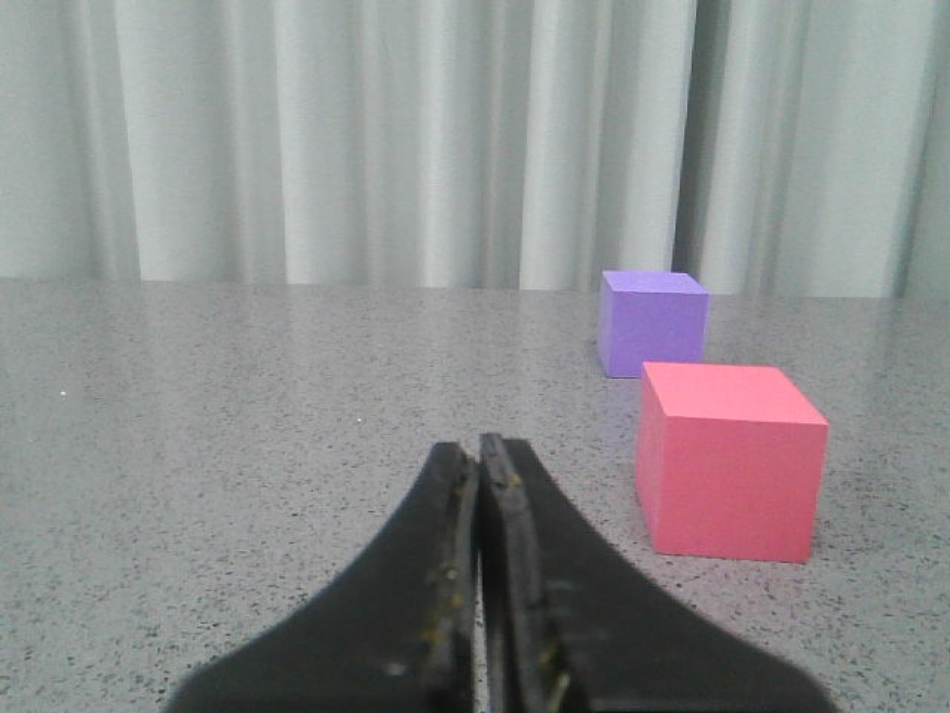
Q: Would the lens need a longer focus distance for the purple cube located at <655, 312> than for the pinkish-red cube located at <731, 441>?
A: yes
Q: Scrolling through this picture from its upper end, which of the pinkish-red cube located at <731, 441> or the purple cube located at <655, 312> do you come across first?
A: the purple cube
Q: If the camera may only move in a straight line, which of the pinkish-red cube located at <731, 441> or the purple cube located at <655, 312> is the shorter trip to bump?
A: the pinkish-red cube
